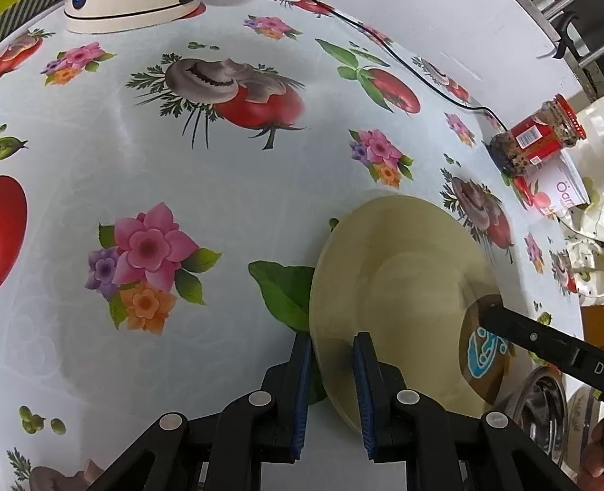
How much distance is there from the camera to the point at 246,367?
115 millimetres

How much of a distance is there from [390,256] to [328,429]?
0.095 metres

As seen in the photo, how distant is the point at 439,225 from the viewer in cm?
17.1

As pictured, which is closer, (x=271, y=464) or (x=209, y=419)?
(x=209, y=419)

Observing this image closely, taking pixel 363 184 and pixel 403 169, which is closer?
pixel 363 184

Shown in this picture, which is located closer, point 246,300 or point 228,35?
point 246,300

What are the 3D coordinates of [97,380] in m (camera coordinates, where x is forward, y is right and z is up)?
(0.088, -0.084, -0.051)

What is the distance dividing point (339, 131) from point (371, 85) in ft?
0.324

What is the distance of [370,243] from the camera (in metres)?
0.148

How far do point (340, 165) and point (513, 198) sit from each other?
0.885 ft

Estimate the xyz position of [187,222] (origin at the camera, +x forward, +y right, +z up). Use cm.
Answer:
(12.9, -5.3, 1.1)

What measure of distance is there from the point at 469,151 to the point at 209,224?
293 mm

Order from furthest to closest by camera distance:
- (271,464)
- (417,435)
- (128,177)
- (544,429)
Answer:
(544,429) → (128,177) → (271,464) → (417,435)

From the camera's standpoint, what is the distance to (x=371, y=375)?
0.280 feet

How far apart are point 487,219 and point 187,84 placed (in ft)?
0.905

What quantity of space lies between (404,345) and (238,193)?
11.8cm

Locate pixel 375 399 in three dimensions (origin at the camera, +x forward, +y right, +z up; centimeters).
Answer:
(7.4, 2.0, -4.4)

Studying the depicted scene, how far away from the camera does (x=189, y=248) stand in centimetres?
12.5

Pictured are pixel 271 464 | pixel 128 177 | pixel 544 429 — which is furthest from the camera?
pixel 544 429

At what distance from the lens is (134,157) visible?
129mm

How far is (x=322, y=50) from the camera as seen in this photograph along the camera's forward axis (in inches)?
9.46

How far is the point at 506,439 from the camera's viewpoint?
4.8 cm

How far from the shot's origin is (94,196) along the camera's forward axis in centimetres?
11.4
